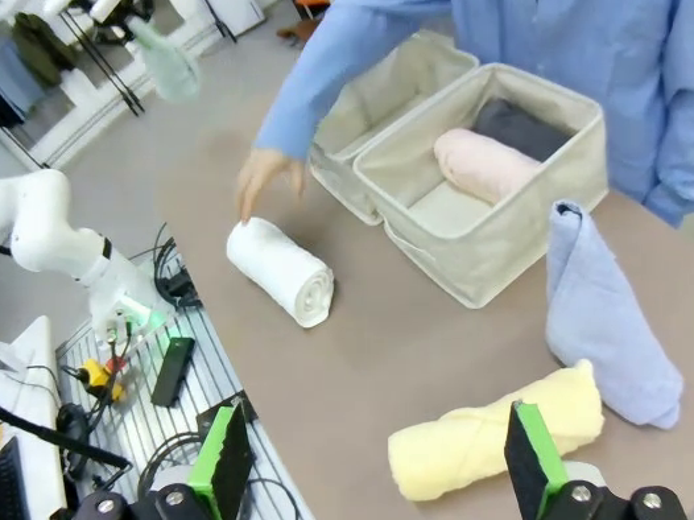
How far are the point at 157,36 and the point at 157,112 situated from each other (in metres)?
3.134

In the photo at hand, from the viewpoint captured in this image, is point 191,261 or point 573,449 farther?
point 191,261

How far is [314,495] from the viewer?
1.735 ft

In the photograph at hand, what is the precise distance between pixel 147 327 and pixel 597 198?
93.3 cm

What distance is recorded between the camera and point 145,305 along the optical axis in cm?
102.0

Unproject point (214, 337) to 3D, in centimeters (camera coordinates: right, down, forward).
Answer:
(-27.1, 15.5, 94.2)

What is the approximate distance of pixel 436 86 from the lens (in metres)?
0.833

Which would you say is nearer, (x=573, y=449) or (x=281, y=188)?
(x=573, y=449)

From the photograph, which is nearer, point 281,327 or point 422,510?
point 422,510

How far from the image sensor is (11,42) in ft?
9.551

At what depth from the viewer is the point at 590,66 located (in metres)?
0.530

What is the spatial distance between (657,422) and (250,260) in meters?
0.586

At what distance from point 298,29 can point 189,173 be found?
8.980 ft

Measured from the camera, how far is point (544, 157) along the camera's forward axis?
23.78 inches

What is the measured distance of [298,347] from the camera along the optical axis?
2.180 feet

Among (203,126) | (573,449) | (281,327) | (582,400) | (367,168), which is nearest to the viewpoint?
(582,400)

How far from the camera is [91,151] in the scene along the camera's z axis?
3.688 m

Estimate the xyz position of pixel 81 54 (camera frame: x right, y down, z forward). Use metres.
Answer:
(-2.250, -1.750, 3.354)

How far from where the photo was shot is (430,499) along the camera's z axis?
445mm

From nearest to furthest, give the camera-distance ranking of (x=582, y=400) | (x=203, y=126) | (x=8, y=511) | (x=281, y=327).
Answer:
(x=582, y=400), (x=281, y=327), (x=8, y=511), (x=203, y=126)

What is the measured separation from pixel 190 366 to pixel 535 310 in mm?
677

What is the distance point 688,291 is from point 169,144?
316.4 centimetres

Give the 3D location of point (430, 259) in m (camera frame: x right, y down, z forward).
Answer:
(0.103, -0.001, 0.583)
